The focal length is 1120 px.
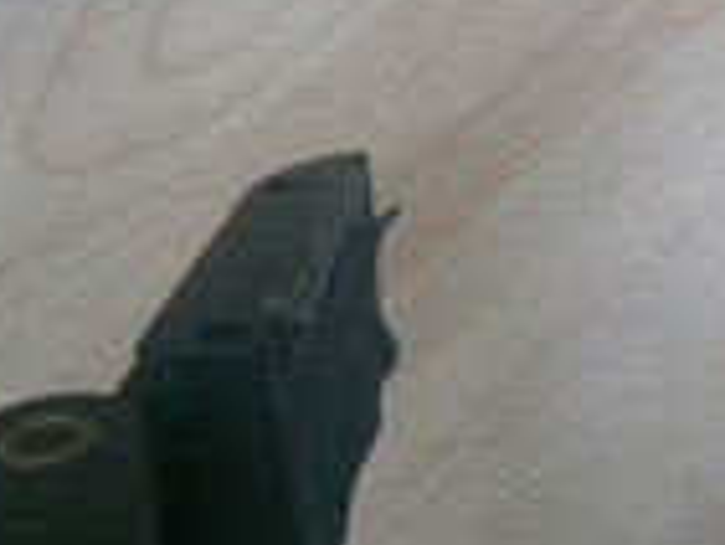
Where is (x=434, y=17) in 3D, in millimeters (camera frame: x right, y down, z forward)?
(11, -38, 166)

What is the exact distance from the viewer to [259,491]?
0.267 feet

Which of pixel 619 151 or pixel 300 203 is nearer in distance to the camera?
pixel 300 203

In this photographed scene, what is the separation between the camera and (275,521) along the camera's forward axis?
82 mm

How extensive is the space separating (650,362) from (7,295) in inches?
3.75

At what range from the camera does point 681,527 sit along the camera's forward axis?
174 millimetres

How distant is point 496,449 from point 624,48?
65 millimetres

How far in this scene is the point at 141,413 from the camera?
0.08 metres

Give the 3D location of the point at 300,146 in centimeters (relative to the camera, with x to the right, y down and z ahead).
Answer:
(-0.8, -1.9, 16.7)

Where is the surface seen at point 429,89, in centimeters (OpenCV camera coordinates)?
(1.0, -2.7, 16.7)

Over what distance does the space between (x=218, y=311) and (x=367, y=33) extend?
0.09 metres

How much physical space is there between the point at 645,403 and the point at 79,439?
0.11 metres

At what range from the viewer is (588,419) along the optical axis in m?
0.17

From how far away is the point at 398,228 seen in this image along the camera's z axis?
0.17 m

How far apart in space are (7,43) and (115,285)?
0.04 metres

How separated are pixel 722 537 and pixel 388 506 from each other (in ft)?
0.18

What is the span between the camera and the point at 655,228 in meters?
0.17

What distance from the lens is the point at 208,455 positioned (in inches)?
3.18

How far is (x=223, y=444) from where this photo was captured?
3.17 inches
